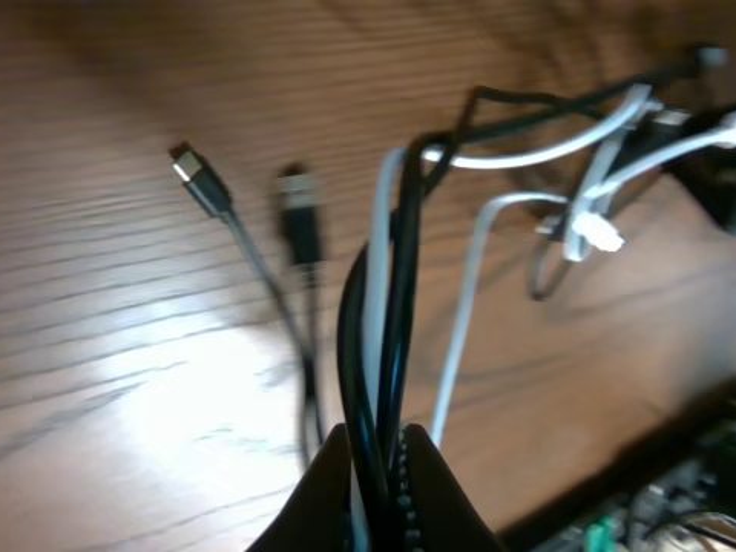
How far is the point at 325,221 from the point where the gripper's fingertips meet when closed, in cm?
12.3

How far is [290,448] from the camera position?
23.1 centimetres

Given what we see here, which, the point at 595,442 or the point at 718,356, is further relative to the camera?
the point at 718,356

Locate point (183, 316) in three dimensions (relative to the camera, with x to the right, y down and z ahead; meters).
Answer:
(-0.069, 0.015, 0.189)

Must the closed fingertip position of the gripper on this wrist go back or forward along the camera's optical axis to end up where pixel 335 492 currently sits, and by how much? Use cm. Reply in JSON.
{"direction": "back", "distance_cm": 2.9}

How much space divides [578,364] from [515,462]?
75 millimetres

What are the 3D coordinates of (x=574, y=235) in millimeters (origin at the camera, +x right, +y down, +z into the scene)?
(105, -21, 251)

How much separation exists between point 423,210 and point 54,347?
0.152 m

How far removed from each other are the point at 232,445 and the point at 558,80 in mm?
226

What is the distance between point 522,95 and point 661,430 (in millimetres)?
316

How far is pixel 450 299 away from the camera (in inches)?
9.75

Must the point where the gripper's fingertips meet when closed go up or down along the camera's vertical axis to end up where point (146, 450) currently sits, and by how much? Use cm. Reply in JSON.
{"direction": "down", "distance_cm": 3.5}

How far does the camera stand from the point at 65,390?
0.178 m

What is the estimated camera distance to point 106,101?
6.16 inches

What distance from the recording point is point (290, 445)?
230 millimetres

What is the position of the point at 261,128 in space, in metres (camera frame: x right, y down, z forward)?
(-0.038, -0.053, 0.180)

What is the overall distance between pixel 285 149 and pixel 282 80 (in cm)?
2.4

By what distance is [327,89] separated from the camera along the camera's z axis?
0.187m

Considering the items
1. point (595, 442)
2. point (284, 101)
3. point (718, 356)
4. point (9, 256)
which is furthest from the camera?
point (718, 356)

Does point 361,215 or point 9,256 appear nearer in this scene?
point 9,256

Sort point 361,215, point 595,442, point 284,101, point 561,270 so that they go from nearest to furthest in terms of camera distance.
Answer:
point 284,101, point 361,215, point 561,270, point 595,442

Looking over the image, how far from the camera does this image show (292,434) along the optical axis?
0.229m

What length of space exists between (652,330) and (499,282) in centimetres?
16.0

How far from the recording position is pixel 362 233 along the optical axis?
21.3cm

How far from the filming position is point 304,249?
0.666ft

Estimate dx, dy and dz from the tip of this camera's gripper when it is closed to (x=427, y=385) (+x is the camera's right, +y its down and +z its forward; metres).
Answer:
(0.030, 0.023, 0.164)

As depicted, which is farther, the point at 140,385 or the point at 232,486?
the point at 232,486
